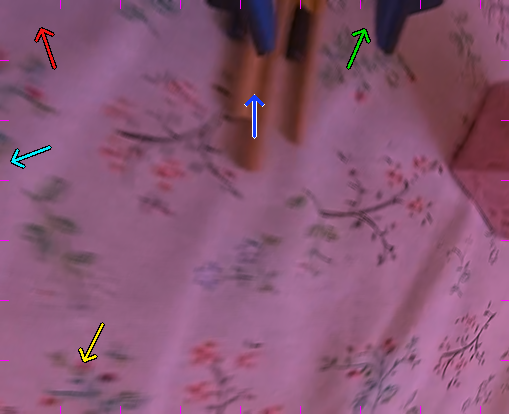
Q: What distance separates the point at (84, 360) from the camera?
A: The point at (84, 360) has a depth from the camera of 0.134 meters.
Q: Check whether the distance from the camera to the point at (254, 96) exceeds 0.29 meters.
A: no
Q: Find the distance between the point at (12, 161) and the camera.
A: From the look of it, the point at (12, 161) is 0.120 meters from the camera.
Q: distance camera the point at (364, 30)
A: From the viewpoint of this photo, the point at (364, 30) is 0.163 meters away.
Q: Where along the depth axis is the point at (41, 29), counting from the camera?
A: The camera sees the point at (41, 29) at a depth of 0.117 meters.
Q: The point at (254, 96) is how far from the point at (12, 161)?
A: The Euclidean distance from the point at (12, 161) to the point at (254, 96) measures 0.091 meters.
